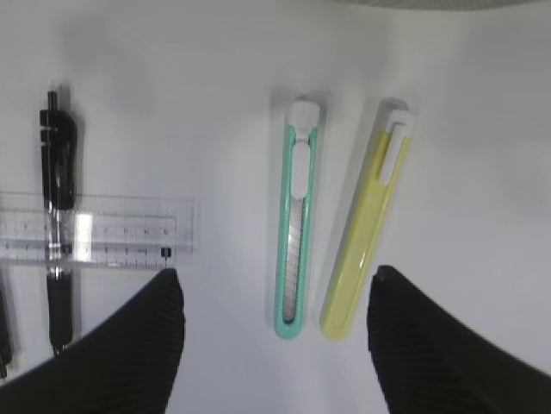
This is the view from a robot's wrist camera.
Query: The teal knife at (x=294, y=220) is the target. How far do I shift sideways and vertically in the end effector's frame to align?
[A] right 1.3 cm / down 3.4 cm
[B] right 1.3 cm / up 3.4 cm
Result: [A] right 1.3 cm / down 3.4 cm
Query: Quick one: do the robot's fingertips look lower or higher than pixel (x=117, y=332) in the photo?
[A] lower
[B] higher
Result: [B] higher
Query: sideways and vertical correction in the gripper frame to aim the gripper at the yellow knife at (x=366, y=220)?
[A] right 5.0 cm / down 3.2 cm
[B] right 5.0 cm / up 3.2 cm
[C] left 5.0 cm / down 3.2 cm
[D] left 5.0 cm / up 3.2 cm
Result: [A] right 5.0 cm / down 3.2 cm
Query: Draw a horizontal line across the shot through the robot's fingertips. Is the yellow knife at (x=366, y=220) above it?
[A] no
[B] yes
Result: [B] yes
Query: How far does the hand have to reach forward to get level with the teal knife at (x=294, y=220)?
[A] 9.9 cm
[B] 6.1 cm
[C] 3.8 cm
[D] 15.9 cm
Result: [A] 9.9 cm
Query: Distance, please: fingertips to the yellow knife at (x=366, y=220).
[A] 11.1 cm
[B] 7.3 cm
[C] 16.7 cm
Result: [A] 11.1 cm
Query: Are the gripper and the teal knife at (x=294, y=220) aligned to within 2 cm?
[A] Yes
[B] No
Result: [B] No
